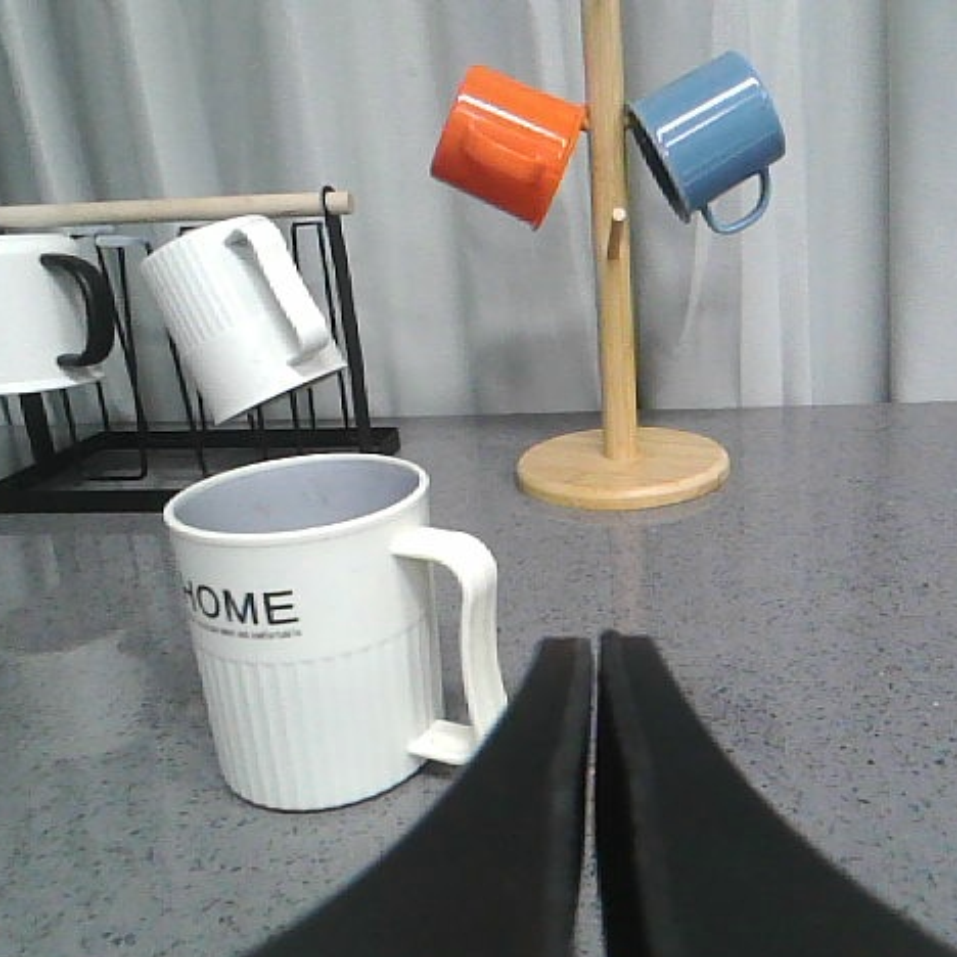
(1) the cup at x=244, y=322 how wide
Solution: about 8.1 centimetres
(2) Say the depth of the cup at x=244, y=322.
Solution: about 56.0 centimetres
